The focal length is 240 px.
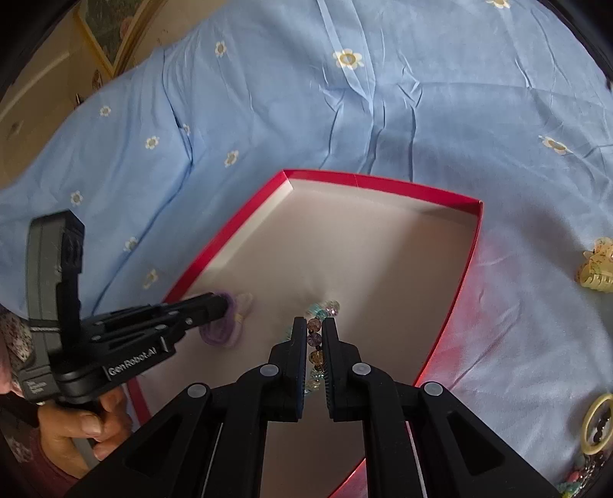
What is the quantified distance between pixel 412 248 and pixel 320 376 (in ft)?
0.35

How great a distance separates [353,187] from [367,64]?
0.25 metres

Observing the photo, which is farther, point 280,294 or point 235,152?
point 235,152

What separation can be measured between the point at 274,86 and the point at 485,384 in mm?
512

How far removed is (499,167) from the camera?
0.507 ft

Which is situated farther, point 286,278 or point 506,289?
point 286,278

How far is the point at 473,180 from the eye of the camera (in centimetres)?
16.7

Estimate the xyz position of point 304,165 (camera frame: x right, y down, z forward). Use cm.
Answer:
(-1.1, -14.8, 33.6)

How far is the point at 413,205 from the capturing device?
17.7cm

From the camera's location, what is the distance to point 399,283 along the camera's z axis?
0.15 metres

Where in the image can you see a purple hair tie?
(222, 329)

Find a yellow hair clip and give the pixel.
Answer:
(595,268)

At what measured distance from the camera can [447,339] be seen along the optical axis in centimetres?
11.6

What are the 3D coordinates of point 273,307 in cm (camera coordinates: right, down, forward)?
(-3.0, 3.4, 17.9)

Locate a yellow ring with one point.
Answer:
(595, 423)

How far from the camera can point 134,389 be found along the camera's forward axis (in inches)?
6.45

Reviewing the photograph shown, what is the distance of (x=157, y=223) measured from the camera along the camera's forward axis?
1.654 feet

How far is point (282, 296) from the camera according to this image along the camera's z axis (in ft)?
0.60

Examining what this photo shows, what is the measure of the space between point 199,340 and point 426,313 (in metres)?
0.18

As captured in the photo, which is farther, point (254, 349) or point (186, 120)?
point (186, 120)
